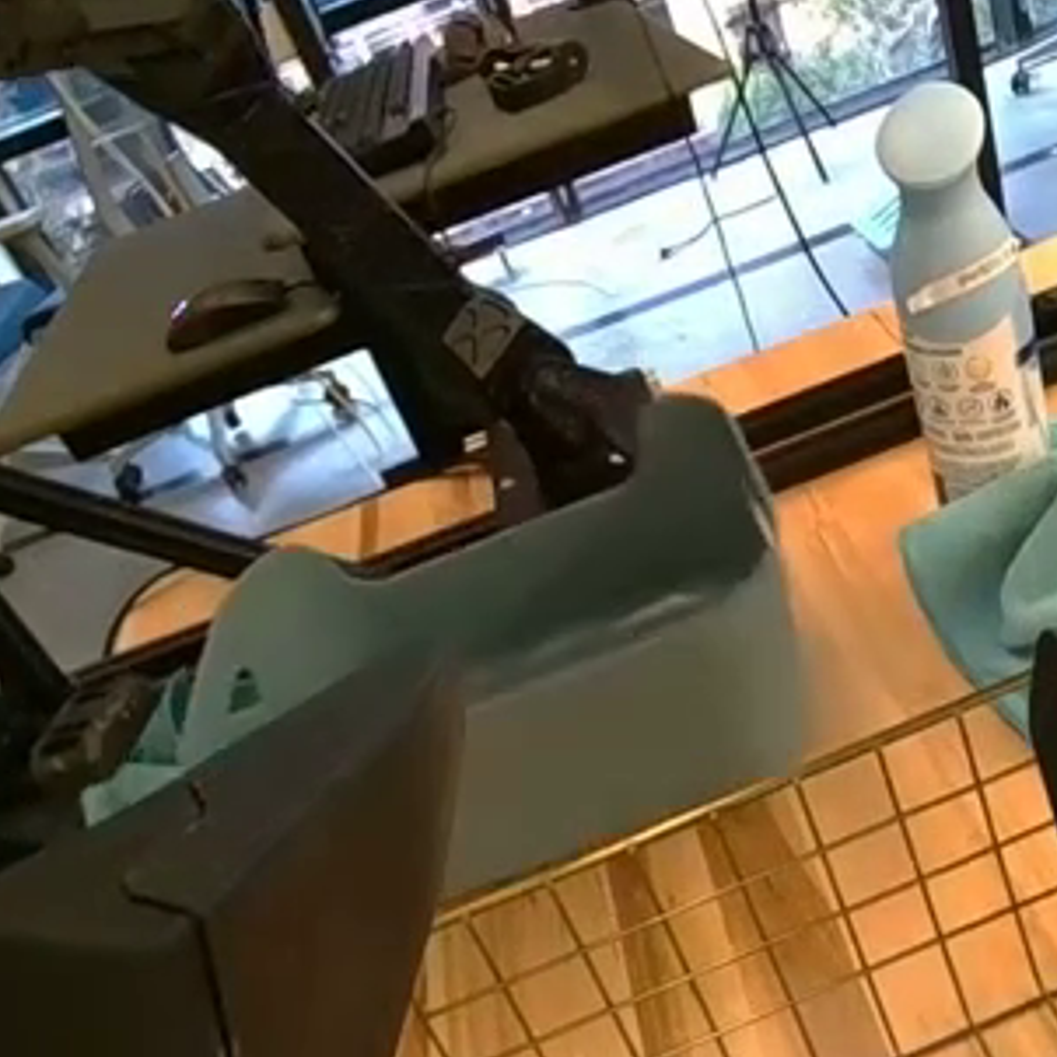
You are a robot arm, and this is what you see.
Checking: how far is the bottle from my camera right now?
About 49.7 cm.
Need depth of the tub located at (530,642) from the camera.
About 63.5 cm.
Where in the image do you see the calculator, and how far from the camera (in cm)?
Not in view.
